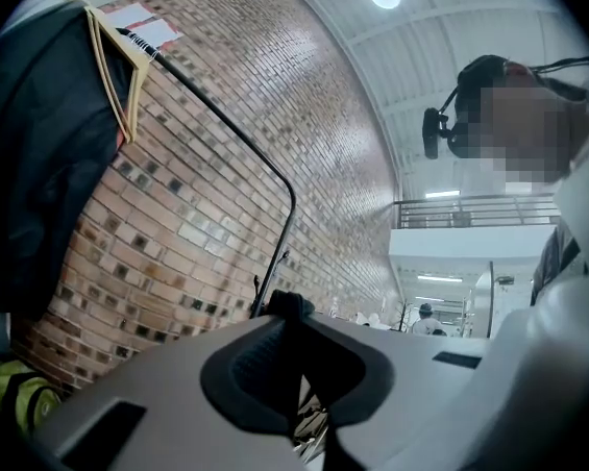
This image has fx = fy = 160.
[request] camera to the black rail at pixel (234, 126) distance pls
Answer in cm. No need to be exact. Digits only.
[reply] 46
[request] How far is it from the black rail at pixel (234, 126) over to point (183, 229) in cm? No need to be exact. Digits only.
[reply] 44
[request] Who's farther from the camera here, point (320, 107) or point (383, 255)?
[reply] point (383, 255)
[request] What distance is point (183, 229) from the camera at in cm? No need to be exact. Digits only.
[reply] 55
